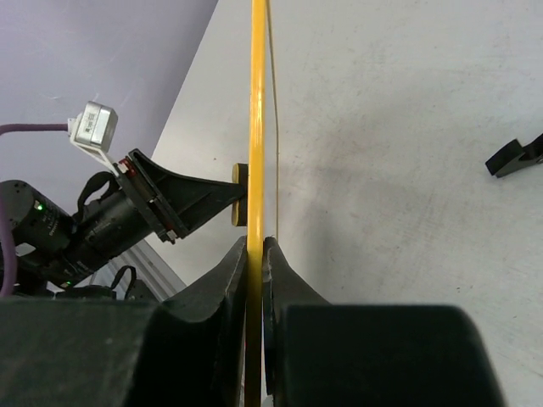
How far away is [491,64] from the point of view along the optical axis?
1.011 feet

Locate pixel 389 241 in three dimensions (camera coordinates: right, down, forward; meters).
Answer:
(0.117, 0.033, 0.330)

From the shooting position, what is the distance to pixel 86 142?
31.0 cm

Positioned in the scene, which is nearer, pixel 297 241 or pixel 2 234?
pixel 2 234

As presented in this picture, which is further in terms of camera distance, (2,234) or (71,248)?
(71,248)

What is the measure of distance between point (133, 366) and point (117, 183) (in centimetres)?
32.6

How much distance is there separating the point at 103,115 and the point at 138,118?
0.489 m

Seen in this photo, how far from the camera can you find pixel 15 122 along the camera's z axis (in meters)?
0.628

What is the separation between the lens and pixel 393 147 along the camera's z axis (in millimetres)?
355

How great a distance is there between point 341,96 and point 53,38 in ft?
1.881

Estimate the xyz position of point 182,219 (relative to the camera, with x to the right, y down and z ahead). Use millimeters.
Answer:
(-91, 11, 342)

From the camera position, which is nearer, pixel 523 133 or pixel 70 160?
pixel 523 133

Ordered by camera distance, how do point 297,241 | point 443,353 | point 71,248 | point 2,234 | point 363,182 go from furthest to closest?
point 297,241 > point 363,182 > point 71,248 > point 2,234 > point 443,353

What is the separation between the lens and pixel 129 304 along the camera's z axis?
0.037m

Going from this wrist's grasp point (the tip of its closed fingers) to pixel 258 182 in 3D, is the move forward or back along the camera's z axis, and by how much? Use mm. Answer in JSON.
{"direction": "back", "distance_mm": 25}

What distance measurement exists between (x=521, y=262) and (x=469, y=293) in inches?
1.77

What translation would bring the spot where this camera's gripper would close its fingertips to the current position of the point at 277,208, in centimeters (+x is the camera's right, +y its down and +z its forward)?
(1.3, -1.7, 29.8)

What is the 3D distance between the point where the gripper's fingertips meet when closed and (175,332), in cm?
10.5

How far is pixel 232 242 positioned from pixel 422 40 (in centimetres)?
35.2

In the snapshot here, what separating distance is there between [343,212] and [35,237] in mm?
295

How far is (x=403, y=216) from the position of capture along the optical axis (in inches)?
12.88

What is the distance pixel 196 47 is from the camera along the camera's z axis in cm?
80.0

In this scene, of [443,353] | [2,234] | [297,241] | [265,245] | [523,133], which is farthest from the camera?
[297,241]

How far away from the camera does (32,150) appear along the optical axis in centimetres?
66.0

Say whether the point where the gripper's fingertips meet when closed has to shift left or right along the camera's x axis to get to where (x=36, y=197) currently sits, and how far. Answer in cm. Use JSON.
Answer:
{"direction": "left", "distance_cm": 18.4}

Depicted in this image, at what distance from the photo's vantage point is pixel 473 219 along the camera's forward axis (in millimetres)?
284

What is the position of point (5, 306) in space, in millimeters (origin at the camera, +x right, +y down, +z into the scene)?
(-28, 10, 35)
